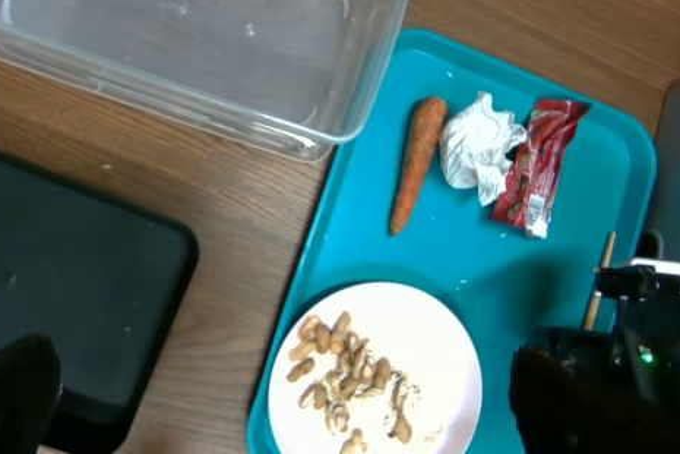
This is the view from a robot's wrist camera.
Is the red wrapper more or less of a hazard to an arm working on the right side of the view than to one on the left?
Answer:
More.
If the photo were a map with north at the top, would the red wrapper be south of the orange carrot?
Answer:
Yes.
